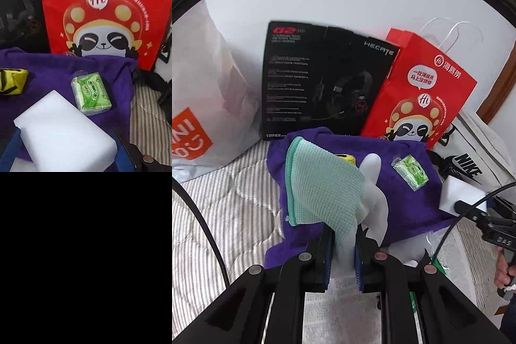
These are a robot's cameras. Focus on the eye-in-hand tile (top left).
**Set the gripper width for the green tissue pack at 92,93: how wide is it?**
5.3 cm

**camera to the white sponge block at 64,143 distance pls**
9.5 cm

